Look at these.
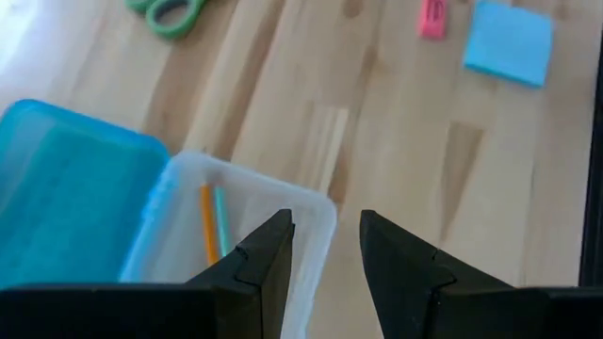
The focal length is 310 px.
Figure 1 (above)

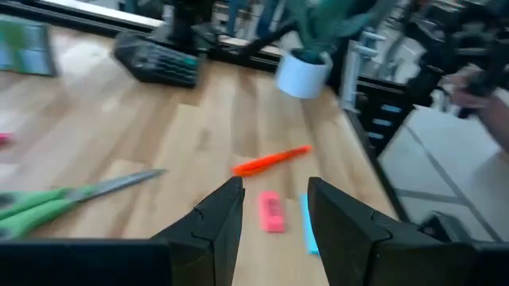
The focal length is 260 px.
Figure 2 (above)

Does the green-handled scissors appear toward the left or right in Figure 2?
left
